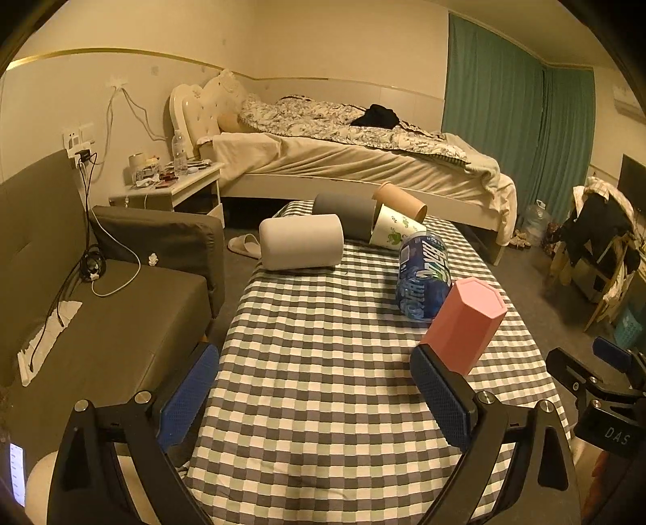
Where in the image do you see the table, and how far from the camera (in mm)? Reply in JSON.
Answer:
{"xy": [323, 343], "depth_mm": 240}

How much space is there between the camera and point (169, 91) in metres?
0.929

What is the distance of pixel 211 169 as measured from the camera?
3.343 feet

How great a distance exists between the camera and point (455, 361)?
17.7cm

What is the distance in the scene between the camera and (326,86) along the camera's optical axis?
207.1 cm

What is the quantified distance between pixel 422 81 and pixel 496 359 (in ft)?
9.615

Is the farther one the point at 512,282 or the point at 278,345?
the point at 512,282

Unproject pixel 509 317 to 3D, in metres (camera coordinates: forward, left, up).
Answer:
(0.274, -0.283, -0.058)

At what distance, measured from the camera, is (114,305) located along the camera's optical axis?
1.634 ft

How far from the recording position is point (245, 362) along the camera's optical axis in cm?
21.2

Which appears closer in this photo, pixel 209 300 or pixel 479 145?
pixel 209 300

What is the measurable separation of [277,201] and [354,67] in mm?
1872

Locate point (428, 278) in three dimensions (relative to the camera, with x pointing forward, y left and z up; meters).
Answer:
(0.234, -0.117, -0.002)

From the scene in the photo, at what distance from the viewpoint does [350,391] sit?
7.75 inches

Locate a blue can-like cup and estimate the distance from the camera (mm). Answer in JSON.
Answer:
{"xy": [423, 279], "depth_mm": 236}

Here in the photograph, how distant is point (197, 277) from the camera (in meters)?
0.641

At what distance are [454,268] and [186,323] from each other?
60.1 cm

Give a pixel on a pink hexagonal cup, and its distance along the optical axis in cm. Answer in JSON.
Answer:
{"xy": [464, 325], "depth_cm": 16.2}

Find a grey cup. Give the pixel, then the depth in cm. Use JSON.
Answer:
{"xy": [343, 210], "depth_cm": 38.3}

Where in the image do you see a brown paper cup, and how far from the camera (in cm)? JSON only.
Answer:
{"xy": [400, 200], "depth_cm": 40.6}

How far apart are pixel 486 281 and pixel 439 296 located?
0.187m

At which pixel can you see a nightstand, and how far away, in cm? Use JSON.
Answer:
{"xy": [170, 190], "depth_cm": 76.2}

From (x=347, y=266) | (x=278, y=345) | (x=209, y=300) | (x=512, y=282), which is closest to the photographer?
(x=278, y=345)
